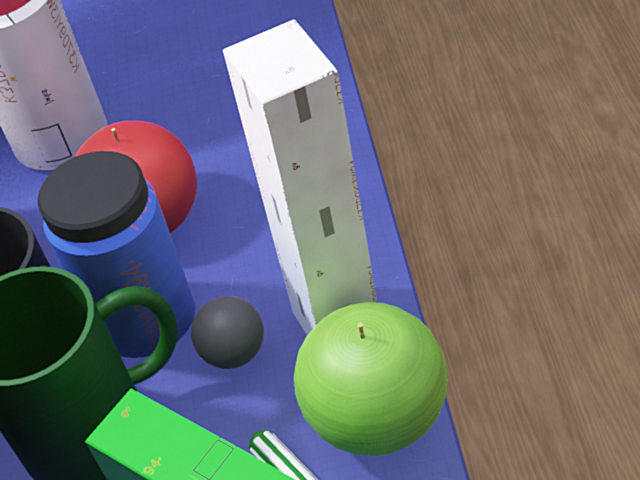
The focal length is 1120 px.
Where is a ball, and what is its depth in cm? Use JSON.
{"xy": [227, 332], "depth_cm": 63.7}
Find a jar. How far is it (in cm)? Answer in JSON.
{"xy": [115, 242], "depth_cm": 60.4}
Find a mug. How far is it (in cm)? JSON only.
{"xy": [76, 382], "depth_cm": 56.5}
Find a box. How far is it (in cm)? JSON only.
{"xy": [303, 169], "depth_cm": 54.4}
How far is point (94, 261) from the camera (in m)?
0.61
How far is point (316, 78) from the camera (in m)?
0.51
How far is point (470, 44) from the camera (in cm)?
210.8
